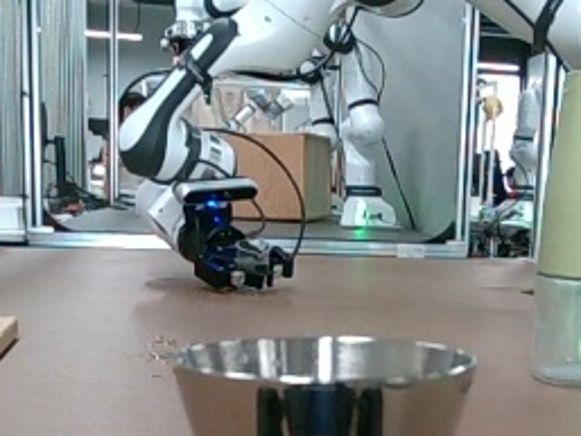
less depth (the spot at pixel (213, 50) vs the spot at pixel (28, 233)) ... spot at pixel (213, 50)
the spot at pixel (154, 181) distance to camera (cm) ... 119.7
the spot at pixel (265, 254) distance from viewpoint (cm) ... 119.3
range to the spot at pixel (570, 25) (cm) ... 108.4
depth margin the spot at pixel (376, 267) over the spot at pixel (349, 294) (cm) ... 45.8
